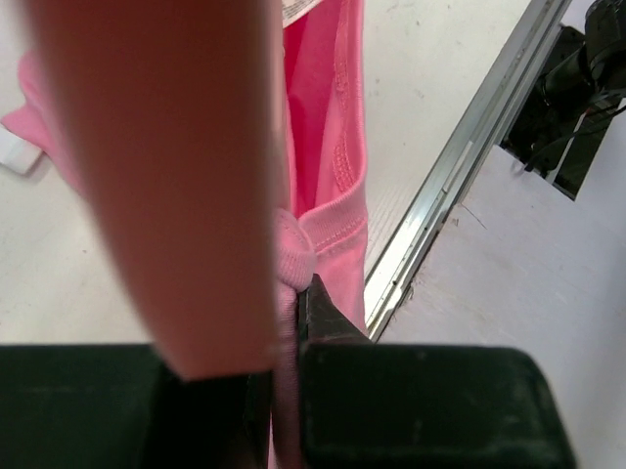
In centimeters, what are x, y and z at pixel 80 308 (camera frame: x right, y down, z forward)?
(-20.9, 6.5, 35.4)

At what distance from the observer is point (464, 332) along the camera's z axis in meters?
0.40

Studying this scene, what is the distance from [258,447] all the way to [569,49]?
617mm

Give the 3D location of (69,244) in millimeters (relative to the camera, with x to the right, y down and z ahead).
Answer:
(-224, 6, 362)

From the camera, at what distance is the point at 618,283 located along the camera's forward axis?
1.466 feet

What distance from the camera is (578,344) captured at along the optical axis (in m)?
0.42

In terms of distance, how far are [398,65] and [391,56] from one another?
0.57 inches

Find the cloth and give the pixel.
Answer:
[337,186]

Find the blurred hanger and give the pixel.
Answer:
(166, 176)

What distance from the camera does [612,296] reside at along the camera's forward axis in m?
0.44

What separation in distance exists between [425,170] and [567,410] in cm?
30.1

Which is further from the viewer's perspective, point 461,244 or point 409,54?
point 409,54

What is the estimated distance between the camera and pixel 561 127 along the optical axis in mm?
466

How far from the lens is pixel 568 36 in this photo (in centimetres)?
49.8

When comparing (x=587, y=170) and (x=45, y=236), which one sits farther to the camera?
(x=587, y=170)

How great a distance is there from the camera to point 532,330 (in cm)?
41.8

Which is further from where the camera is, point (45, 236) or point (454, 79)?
point (454, 79)

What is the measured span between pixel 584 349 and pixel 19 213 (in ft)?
1.99

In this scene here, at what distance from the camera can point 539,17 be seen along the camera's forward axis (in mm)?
498
